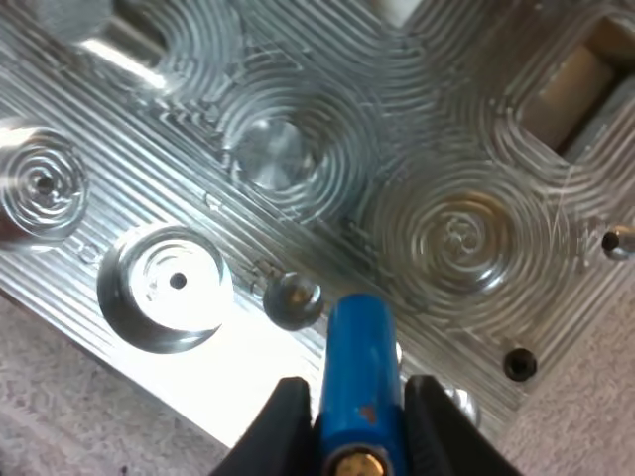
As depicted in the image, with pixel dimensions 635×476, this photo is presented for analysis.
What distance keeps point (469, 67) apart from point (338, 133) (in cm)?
4.1

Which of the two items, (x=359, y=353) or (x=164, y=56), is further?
(x=164, y=56)

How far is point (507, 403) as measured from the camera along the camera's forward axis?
18.9 cm

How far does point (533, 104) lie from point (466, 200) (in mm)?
33

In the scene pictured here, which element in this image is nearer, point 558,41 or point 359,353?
point 359,353

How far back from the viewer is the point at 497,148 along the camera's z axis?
176 mm

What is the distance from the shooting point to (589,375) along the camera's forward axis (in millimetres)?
244

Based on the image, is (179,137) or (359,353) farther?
(179,137)

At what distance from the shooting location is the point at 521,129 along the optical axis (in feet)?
0.58

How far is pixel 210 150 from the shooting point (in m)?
0.18

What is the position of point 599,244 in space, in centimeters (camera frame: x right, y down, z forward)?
(8.2, -0.1, 18.1)

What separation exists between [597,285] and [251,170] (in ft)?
0.36

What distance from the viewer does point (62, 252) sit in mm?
182

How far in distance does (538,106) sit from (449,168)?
0.03 meters

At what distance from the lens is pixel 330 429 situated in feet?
0.33

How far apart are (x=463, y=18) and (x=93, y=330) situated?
143mm

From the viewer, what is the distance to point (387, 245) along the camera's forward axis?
182mm

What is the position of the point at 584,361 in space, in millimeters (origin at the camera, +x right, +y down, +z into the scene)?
(104, 46, 244)

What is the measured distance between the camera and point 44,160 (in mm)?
178

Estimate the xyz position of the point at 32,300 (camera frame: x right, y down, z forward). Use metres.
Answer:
(-0.089, 0.016, 0.184)

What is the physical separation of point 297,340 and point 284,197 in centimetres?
4.4
